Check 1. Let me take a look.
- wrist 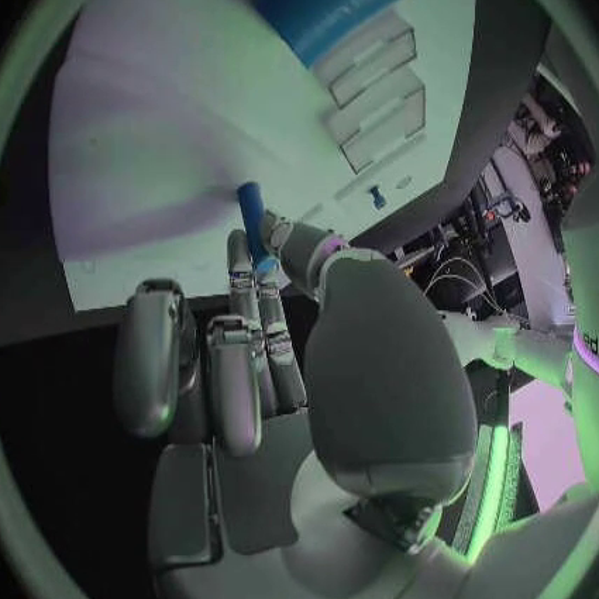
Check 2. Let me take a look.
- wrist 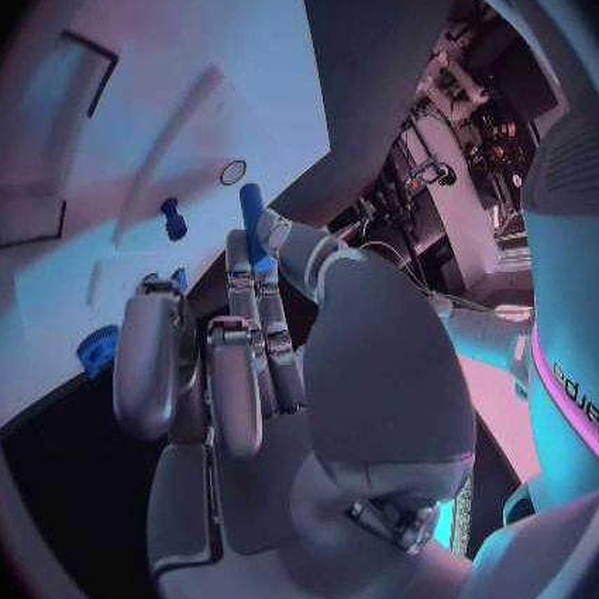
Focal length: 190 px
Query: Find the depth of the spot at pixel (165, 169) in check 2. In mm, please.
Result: 83mm
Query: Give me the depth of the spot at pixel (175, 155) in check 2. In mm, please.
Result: 82mm
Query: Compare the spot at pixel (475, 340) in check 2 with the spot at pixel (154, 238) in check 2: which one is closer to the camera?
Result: The spot at pixel (154, 238) in check 2
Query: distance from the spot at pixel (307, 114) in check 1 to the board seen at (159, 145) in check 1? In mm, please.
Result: 89mm
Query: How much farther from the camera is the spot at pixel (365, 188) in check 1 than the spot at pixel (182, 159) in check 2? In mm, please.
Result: 103mm
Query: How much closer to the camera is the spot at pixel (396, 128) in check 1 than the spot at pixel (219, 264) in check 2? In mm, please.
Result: 180mm
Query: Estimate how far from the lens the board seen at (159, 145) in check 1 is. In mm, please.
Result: 73mm
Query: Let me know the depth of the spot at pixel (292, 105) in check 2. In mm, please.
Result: 110mm
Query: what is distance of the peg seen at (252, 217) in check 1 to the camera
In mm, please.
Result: 115mm
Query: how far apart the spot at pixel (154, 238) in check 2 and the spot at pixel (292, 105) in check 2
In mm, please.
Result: 132mm
